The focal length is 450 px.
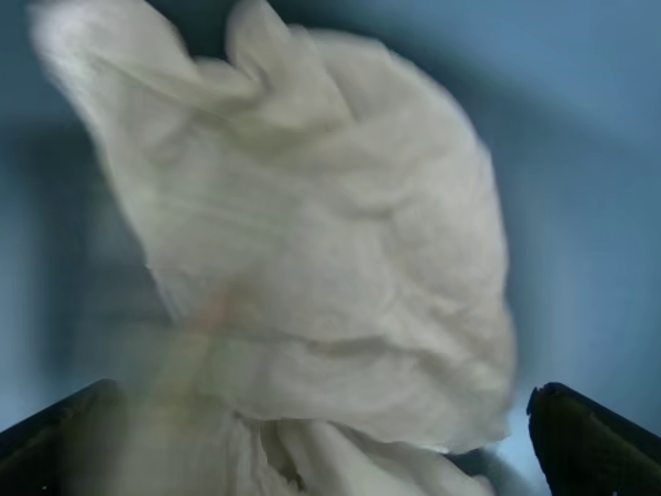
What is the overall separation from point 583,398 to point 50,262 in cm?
12.7

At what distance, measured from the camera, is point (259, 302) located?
0.11 meters

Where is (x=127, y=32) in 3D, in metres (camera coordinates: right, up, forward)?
(-0.041, 0.044, 0.089)

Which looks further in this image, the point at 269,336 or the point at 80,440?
the point at 269,336

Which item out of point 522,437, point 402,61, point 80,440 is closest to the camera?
point 80,440

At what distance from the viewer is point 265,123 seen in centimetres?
10.1

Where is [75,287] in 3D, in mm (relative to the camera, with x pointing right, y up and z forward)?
(-67, -10, 117)

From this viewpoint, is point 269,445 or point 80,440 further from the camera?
point 269,445

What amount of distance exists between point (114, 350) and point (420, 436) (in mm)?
84

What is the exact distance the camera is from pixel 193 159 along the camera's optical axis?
10.3 cm

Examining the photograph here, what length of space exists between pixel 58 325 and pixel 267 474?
68 millimetres

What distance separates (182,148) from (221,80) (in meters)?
0.02

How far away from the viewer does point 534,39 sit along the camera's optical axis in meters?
0.09

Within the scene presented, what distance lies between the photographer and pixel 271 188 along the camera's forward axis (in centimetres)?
10.5

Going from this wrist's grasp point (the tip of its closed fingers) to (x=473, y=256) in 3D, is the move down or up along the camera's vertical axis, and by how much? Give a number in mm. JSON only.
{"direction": "up", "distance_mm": 32}

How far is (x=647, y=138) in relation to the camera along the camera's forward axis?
3.63 inches

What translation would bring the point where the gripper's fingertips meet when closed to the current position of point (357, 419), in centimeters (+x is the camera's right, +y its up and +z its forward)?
(0.8, -0.9, 1.8)

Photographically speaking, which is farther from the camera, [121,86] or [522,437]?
[522,437]

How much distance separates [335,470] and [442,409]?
32mm

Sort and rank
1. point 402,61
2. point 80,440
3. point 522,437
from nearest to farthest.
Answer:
point 80,440
point 402,61
point 522,437

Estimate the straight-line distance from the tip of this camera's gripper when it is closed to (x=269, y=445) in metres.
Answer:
0.03

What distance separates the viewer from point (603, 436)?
7.4 centimetres

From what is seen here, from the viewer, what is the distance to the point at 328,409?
11.2cm

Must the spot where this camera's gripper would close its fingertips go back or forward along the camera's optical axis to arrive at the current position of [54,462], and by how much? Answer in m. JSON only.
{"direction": "back", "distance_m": 0.019}

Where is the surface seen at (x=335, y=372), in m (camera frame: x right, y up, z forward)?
(0.001, -0.031, 0.111)

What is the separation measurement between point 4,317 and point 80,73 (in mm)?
67

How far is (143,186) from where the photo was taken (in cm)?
10.2
